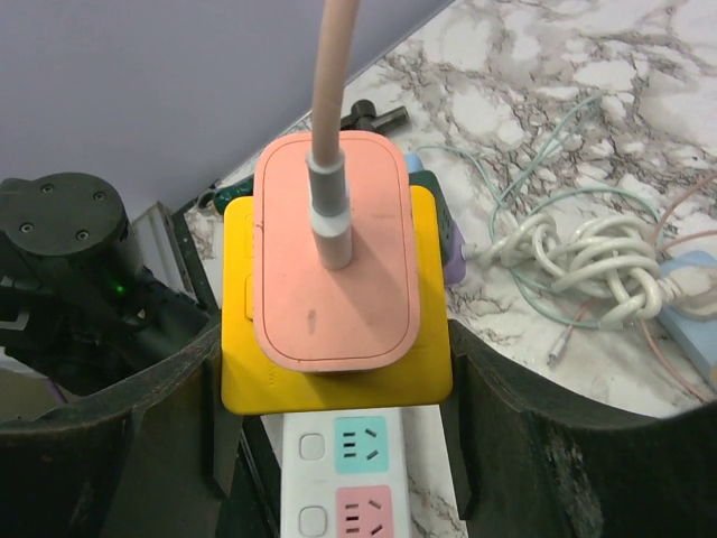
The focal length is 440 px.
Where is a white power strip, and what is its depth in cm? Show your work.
Location: (344, 482)
Endpoints: (282, 472), (406, 472)
Size in pixels = 406 - 282 = 124 px
True size ≈ 7.7 cm
Depth = focal length · true size / size in pixels = 440 · 7.7 / 124 = 27.3 cm
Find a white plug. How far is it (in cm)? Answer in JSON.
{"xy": [688, 288], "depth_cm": 24.9}
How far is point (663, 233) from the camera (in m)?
0.326
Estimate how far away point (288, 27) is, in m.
0.574
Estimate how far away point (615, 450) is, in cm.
4.5
